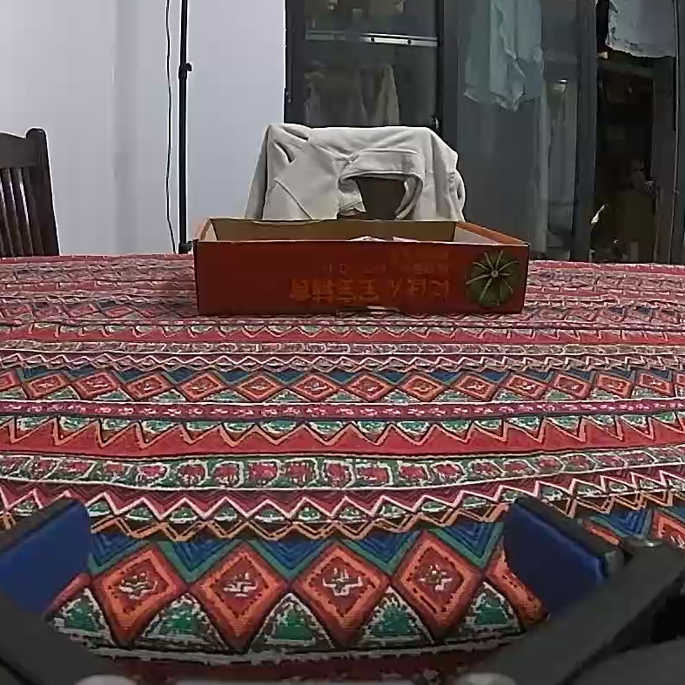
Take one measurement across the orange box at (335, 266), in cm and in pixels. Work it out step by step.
Actual size ≈ 31.7 cm
Endpoints: (195, 266), (527, 266)
Size in pixels = 527 - 195 = 332 px
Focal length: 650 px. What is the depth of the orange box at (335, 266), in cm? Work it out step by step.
Depth = focal length * actual size / size in pixels = 650 * 31.7 / 332 = 62.1 cm
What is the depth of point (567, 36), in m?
2.290
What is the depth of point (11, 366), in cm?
44.0
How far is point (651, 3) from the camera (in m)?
2.605
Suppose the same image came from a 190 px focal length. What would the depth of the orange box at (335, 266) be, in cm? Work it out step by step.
Depth = focal length * actual size / size in pixels = 190 * 31.7 / 332 = 18.1 cm
